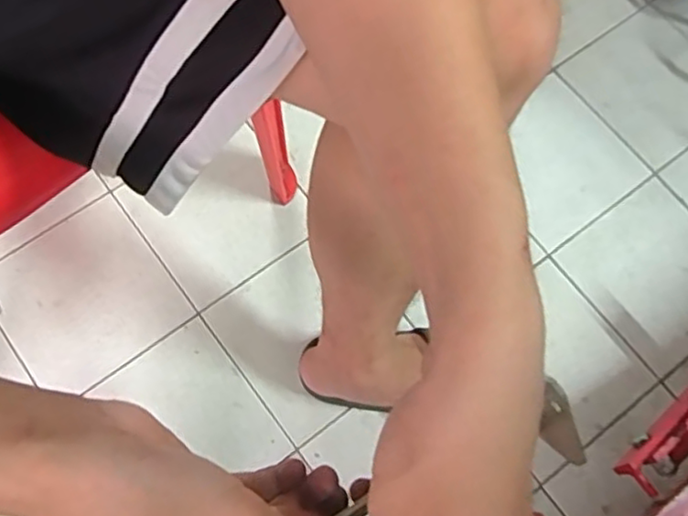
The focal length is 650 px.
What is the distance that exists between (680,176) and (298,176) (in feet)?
1.67

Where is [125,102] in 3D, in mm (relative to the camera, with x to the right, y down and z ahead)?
(-132, -93, 388)

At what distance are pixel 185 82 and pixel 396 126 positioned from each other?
17.3 cm

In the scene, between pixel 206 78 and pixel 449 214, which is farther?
pixel 206 78

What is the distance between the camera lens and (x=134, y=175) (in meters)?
0.43

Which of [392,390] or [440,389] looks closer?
[440,389]

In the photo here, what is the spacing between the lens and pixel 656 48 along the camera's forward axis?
0.97m

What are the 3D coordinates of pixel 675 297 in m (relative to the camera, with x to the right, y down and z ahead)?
(0.406, 0.050, 0.824)

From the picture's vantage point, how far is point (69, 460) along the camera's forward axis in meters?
0.22

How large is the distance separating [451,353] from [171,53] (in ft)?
0.78

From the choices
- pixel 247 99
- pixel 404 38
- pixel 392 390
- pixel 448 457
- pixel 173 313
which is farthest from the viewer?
pixel 173 313

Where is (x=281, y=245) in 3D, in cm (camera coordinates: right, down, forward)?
(-8.1, -1.5, 81.6)

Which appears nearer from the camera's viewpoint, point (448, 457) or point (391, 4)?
point (448, 457)

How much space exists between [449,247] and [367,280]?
26.4 centimetres

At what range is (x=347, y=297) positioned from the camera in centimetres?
54.0

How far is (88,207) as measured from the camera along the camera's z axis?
2.639 feet

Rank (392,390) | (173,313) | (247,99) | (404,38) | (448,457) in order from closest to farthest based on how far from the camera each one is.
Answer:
(448,457)
(404,38)
(247,99)
(392,390)
(173,313)

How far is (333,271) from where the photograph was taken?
51.9 centimetres

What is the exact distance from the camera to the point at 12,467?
0.704 ft

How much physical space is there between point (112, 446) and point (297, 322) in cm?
55.2

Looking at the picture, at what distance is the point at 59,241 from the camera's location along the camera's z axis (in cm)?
78.8

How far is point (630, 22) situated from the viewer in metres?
0.98
